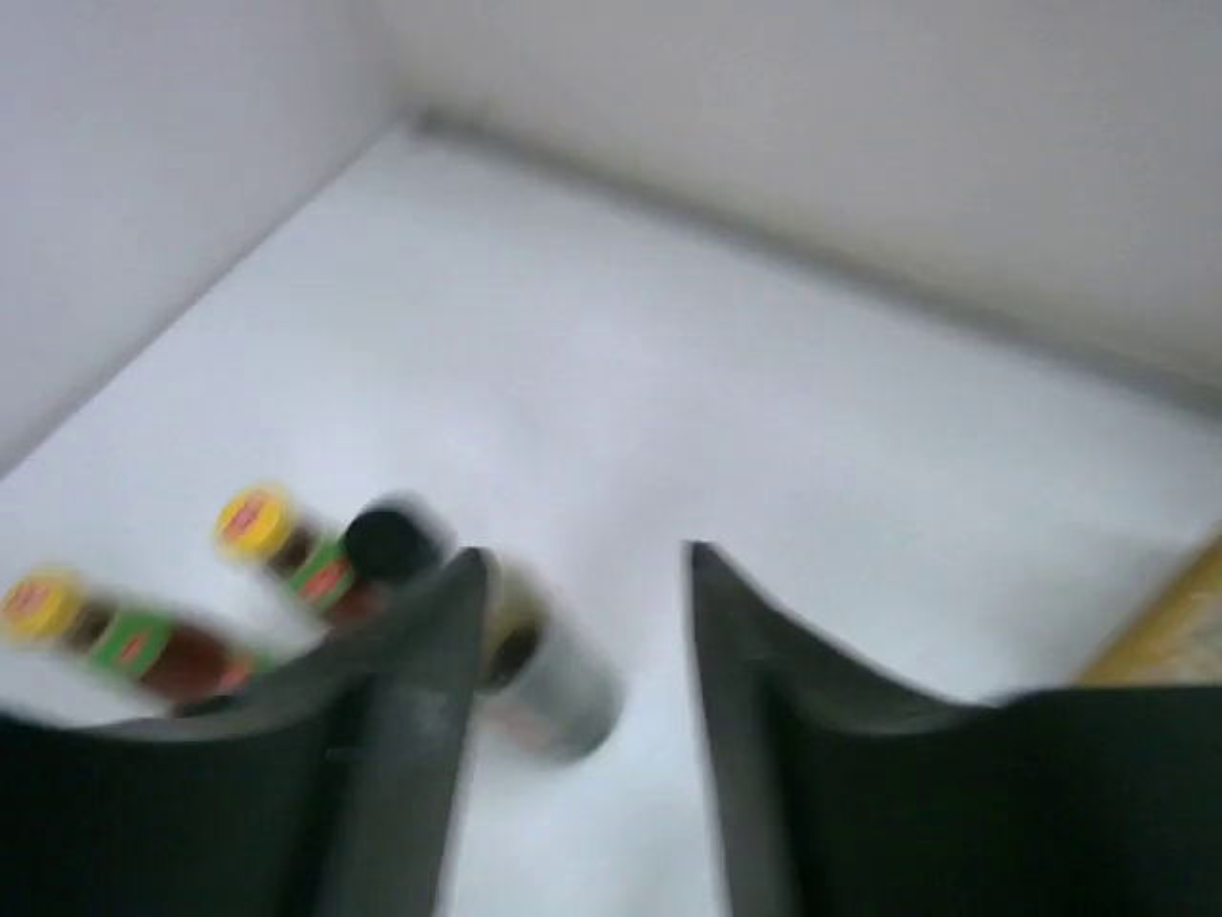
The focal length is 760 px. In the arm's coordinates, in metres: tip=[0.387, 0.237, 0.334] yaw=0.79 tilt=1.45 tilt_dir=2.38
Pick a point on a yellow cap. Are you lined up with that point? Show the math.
Yellow cap: at (256, 520)
Where the gripper would land, going straight down: (713, 808)
Offset right in the picture ≈ -0.178 m
Offset up in the picture ≈ 0.094 m
Picture right, in the arm's axes = (cos(yaw), sin(yaw)) = (cos(0.79), sin(0.79)) = (0.704, 0.710)
Picture up, in the arm's axes = (-sin(yaw), cos(yaw)) = (-0.710, 0.704)
Move = offset right · picture right + offset up · picture up = -0.178 · (0.704, 0.710) + 0.094 · (-0.710, 0.704) = (-0.192, -0.060) m
Target = tip + move = (0.387, 0.237) + (-0.192, -0.060) = (0.195, 0.177) m
Length of the move = √((-0.192)² + (-0.060)²) = 0.201 m
Lined up (within 0.02 m)? 0.201 ≥ 0.02, so no
